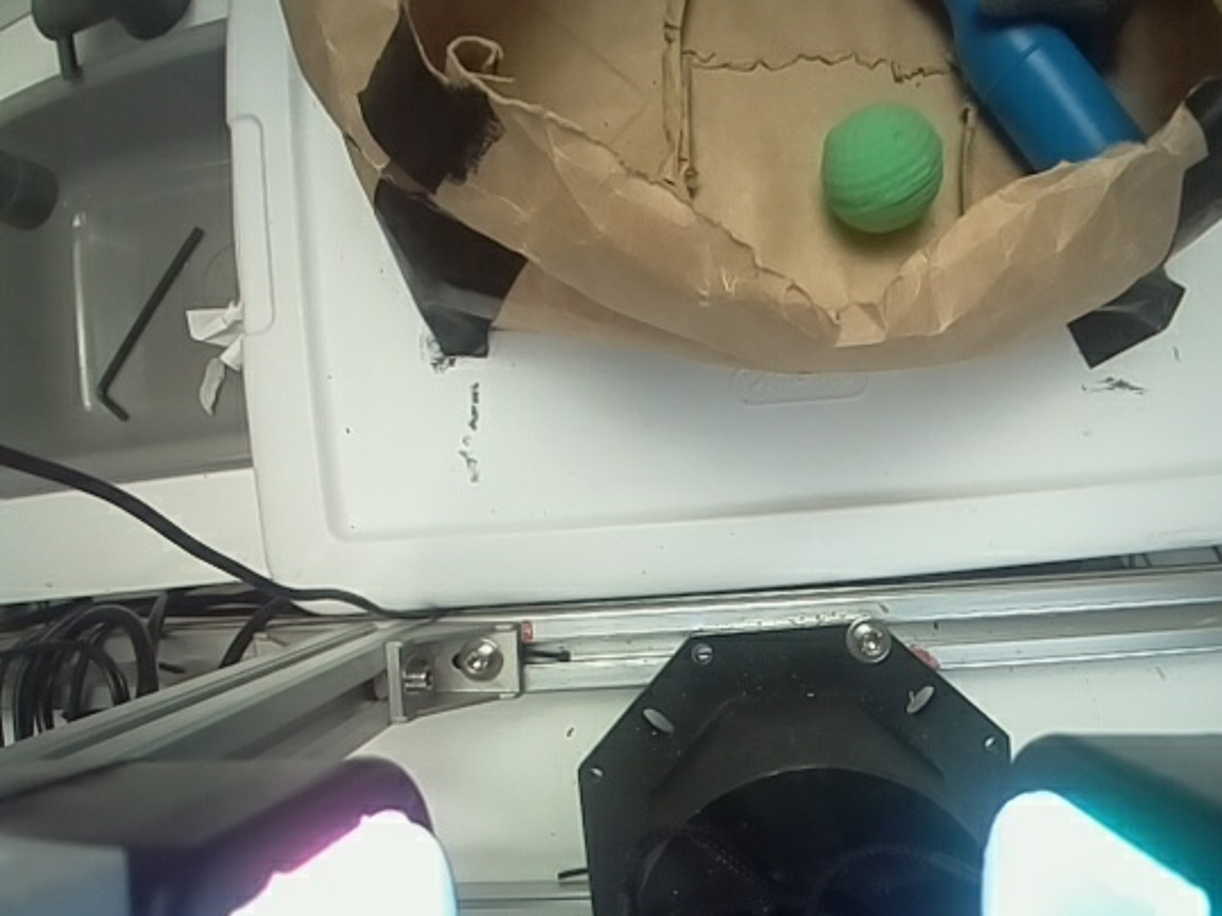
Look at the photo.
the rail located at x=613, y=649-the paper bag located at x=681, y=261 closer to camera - the paper bag
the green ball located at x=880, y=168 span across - 4 cm
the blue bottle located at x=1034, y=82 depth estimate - 24 cm
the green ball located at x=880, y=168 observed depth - 24 cm
